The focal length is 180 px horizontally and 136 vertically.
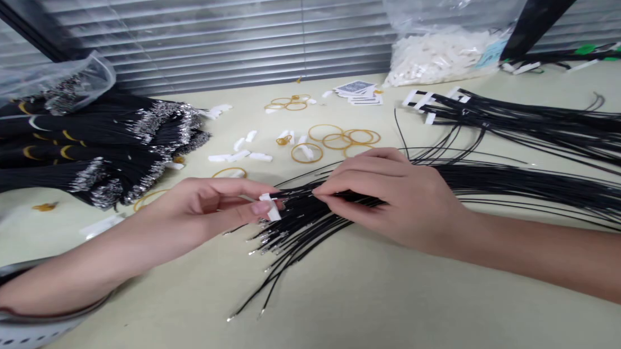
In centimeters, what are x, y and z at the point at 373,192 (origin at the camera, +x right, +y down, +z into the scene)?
(3.7, 1.4, 11.0)

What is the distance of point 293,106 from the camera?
1.114ft

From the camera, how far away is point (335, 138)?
0.26m

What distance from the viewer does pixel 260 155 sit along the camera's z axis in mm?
230

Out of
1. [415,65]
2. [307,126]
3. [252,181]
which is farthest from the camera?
[415,65]

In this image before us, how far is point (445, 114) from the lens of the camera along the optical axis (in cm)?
27.3

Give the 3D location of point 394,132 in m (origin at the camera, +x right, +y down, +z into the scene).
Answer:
(0.120, -0.081, 0.264)

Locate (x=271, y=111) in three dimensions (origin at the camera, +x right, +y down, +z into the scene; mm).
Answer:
(-75, -159, 327)

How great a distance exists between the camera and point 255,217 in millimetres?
131

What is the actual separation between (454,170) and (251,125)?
0.29m

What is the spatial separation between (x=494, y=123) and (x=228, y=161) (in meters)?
0.36

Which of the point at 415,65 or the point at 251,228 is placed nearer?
the point at 251,228

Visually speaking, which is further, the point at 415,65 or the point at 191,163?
the point at 415,65

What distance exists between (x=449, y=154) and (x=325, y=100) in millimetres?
241

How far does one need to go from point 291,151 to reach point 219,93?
34.2 cm

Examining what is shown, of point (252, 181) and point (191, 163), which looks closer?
point (252, 181)

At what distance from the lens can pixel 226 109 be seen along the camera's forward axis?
33.6cm

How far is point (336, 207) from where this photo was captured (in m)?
0.14

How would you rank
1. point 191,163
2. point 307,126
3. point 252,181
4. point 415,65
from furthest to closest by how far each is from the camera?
point 415,65, point 307,126, point 191,163, point 252,181

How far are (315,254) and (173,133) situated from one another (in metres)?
0.27

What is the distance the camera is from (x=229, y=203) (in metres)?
0.16

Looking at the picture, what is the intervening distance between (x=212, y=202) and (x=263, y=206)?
0.05m

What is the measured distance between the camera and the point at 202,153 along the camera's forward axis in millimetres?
243
